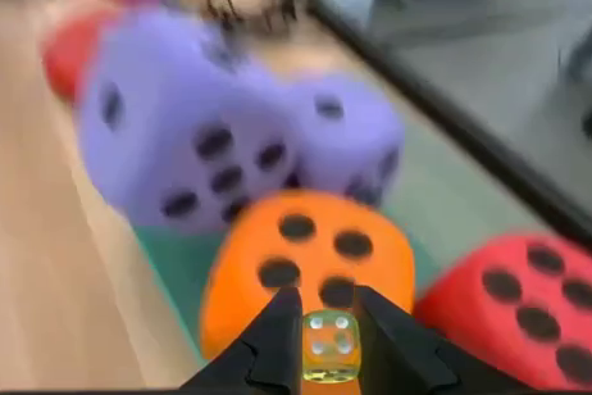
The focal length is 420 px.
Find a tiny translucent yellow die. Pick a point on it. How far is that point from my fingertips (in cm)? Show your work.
Where the fingertips would meet: pixel (323, 304), depth ≈ 10.9 cm
Tiny translucent yellow die: pixel (329, 348), depth ≈ 9.4 cm
Forward = object depth − fingertip depth = 9.4 − 10.9 = -1.5 cm
Right of the fingertips ≈ 0.0 cm
Down from the fingertips ≈ 0.8 cm
Total distance = √(forward² + right² + down²) = √((-1.5)² + 0.0² + 0.8²) = 1.7 cm
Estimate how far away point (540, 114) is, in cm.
185.3
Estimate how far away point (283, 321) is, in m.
0.08
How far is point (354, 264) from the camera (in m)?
0.17
